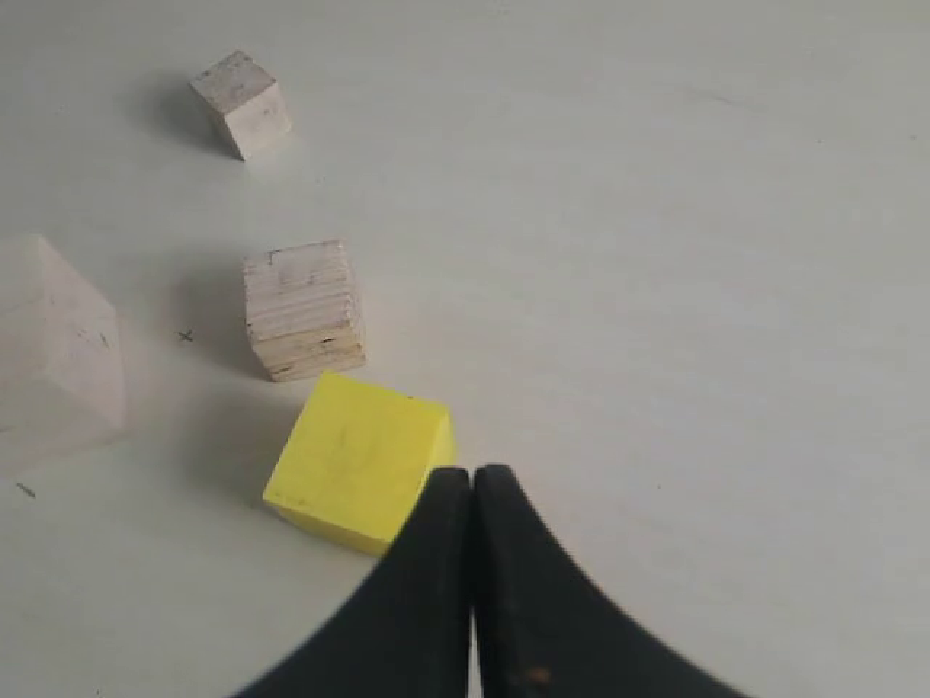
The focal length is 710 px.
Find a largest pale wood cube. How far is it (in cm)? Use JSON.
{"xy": [53, 358], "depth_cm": 31.0}
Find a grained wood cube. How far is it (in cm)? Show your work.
Position in the image: (302, 309)
Endpoints: (246, 323), (357, 301)
Apparent span = √((357 - 246)² + (323 - 301)²) = 113 px
Real span ≈ 5.3 cm
Depth = focal length × real span / apparent span = 710 × 5.3 / 113 = 33.3 cm
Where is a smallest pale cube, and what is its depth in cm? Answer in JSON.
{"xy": [243, 101], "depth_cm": 41.8}
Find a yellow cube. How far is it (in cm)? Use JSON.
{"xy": [361, 460], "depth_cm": 29.5}
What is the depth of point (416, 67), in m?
0.48
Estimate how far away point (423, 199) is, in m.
0.43
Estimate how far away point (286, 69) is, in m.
0.48
